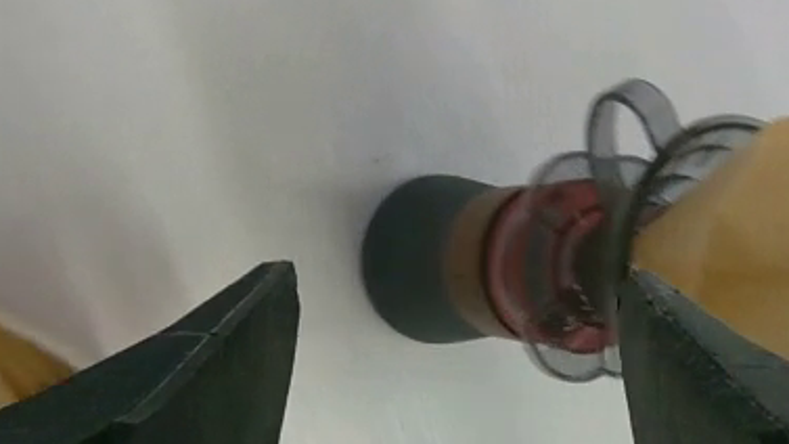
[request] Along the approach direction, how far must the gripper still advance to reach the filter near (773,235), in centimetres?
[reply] 6.8 centimetres along the approach axis.
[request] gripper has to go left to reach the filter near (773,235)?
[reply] No.
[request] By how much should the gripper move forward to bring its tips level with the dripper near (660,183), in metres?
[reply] 0.090 metres from the fingertips.
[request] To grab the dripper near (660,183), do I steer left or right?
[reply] That's right.
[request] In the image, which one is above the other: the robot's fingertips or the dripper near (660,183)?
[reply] In the image, the dripper near (660,183) is above the robot's fingertips.
